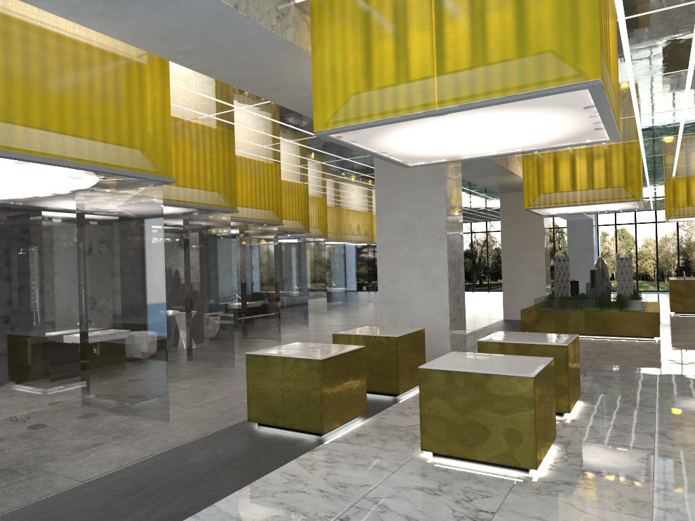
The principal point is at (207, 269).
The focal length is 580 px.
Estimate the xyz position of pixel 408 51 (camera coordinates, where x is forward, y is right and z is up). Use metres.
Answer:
(6.68, 2.33, 2.51)

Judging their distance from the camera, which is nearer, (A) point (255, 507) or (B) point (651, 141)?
(A) point (255, 507)

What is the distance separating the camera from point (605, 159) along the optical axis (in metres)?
17.5

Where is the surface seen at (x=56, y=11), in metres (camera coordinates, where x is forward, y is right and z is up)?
(6.46, -1.66, 2.87)

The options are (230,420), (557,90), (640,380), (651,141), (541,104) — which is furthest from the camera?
(651,141)

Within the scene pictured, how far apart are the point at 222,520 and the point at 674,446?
244 inches

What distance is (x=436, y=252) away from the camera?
13.0 meters

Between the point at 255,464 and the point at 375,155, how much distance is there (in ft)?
16.1

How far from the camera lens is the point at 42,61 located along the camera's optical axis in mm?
7411

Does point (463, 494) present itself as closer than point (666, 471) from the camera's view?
Yes

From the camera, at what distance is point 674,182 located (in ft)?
81.9

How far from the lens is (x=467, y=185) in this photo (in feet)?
84.7

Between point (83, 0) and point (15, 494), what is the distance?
545 centimetres

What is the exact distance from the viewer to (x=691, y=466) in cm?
675

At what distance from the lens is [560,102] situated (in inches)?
247

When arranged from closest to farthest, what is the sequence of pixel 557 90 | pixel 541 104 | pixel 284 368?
pixel 557 90 < pixel 541 104 < pixel 284 368

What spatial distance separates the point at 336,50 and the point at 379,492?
5.23 meters

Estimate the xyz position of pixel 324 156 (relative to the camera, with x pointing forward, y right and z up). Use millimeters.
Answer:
(18134, 3707, 3538)

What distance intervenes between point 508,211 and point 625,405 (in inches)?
654

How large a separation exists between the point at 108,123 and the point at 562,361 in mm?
7715

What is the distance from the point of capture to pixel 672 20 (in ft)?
27.7

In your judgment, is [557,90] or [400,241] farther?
[400,241]

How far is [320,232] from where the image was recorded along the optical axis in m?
28.3
